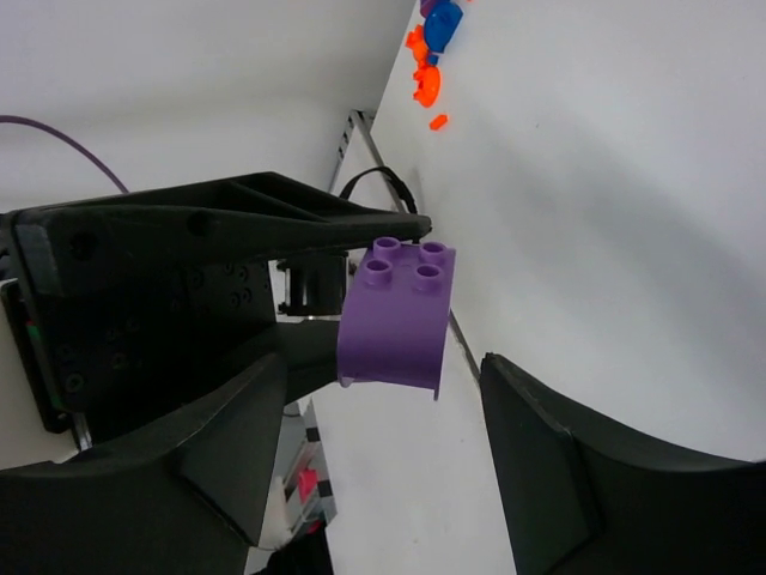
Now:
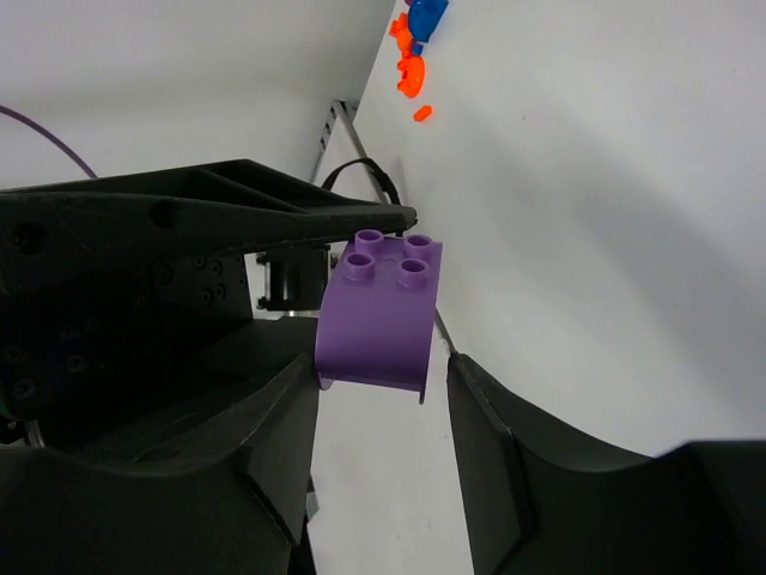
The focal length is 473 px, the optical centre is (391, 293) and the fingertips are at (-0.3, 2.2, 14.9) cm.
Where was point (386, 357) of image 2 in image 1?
[403, 352]
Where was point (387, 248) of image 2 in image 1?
[403, 254]
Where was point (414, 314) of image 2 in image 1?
[429, 315]
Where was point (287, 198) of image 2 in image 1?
[310, 208]
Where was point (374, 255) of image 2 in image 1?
[391, 261]
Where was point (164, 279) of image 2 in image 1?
[196, 285]
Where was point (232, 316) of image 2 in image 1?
[256, 320]
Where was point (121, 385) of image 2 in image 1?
[158, 380]
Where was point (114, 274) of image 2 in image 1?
[153, 279]
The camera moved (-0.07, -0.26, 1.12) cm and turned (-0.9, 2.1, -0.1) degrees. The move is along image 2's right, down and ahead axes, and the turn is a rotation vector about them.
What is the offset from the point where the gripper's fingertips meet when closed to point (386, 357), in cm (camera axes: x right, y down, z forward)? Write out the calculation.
Match in image 1: (403, 352)
Lens distortion: small
Without the rotation = (403, 352) rotated by (0.9, -2.1, 0.1) degrees = (386, 344)
Shift in y = 344 - 357 = -13 px
Pixels from centre = 344 - 293 = 51 px
Depth = (focal length × move down - pixels from centre × move ahead) / shift = (473 × (-0.26) - 51 × 1.12) / (-13) = (-122.98 - 57.12) / (-13) = -180.1 / (-13) = 13.9 cm
Right of the camera = (x - centre x) × depth / focal length = (386 - 391) × 13.9 / 473 = -0.1 cm
Down from the camera = (y - centre y) × depth / focal length = (357 - 293) × 13.9 / 473 = 1.9 cm
Offset = (right, down, depth) - fingertips = (-0.1, 1.9, 13.9) - (-0.3, 2.2, 14.9) = (0.2, -0.3, -1.0) cm
Between the fingers? yes
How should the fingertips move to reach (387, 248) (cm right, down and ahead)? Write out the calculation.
Match in image 1: (403, 254)
Lens distortion: small
Without the rotation = (403, 254) rotated by (0.9, -2.1, 0.1) degrees = (386, 247)
Shift in x = 386 - 387 = -1 px, too small to triangulate
Depth ≈ 14.9 cm
Right of the camera = (x - centre x) × depth / focal length = (387 - 391) × 14.9 / 473 = -0.1 cm
Down from the camera = (y - centre y) × depth / focal length = (248 - 293) × 14.9 / 473 = -1.4 cm
Offset = (right, down, depth) - fingertips = (-0.1, -1.4, 14.9) - (-0.3, 2.2, 14.9) = (0.2, -3.6, 0.0) cm
Between the fingers? no
